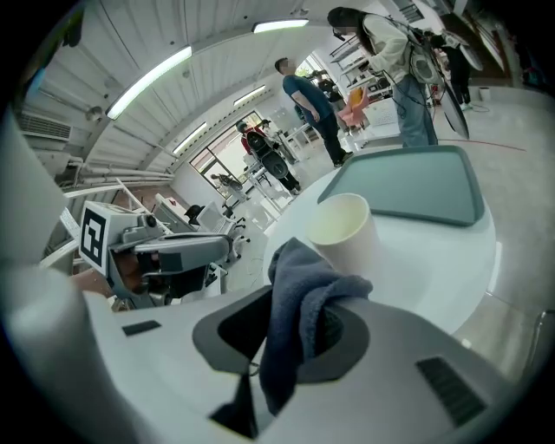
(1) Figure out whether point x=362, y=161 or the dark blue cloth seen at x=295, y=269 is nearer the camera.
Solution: That's the dark blue cloth seen at x=295, y=269.
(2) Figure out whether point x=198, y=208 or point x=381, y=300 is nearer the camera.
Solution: That's point x=381, y=300.
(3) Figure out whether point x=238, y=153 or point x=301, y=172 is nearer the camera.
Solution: That's point x=301, y=172.
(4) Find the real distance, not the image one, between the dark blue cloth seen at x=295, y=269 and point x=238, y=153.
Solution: Roughly 492 cm.
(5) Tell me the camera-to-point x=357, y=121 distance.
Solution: About 208 cm from the camera.
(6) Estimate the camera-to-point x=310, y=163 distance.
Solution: Maybe 278 cm.
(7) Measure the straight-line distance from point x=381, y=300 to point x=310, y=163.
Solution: The distance is about 305 cm.
